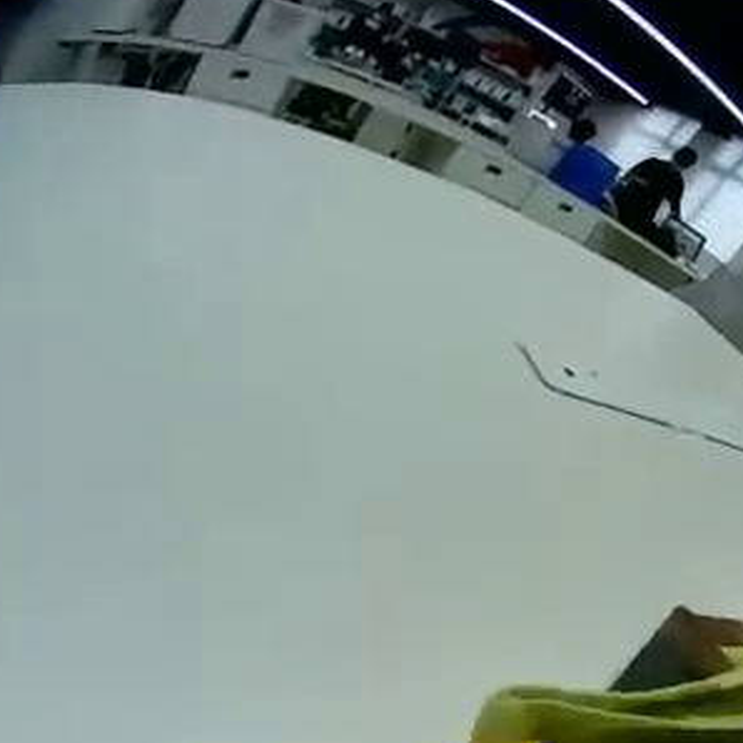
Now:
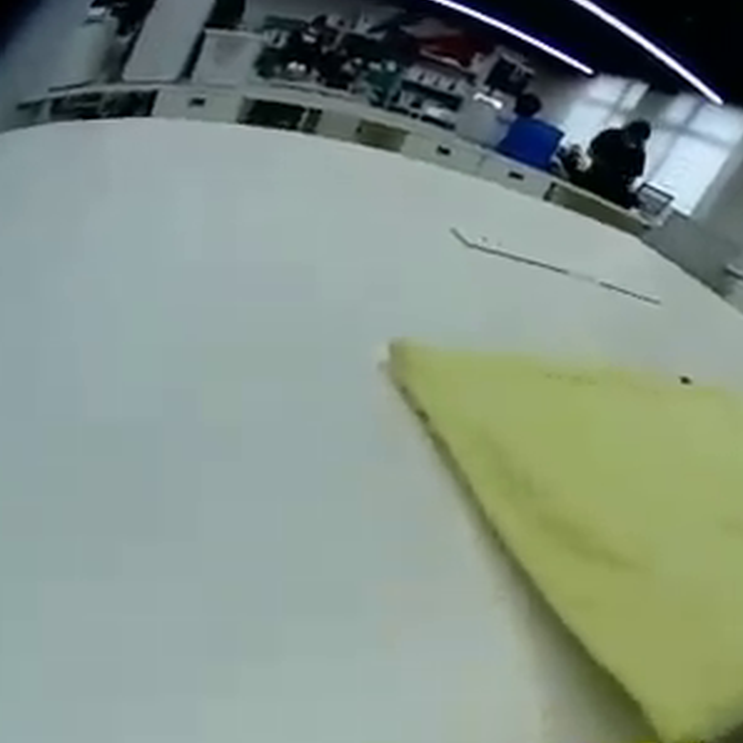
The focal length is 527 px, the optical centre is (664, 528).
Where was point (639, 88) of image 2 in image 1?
[692, 126]
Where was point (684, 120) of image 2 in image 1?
[732, 165]
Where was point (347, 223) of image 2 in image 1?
[369, 340]
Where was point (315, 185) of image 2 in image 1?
[331, 240]
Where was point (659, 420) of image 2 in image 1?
out of view
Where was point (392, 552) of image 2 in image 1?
out of view
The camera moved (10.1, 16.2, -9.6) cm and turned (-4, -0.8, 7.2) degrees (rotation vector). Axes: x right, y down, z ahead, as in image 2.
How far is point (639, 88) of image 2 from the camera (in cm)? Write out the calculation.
Same point in image 1: (692, 126)
Lens distortion: too large to triangulate
Depth by eye ≈ 463.1 cm
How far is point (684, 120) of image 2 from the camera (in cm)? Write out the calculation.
Same point in image 1: (732, 165)
Lens distortion: too large to triangulate
Depth by eye ≈ 453.9 cm
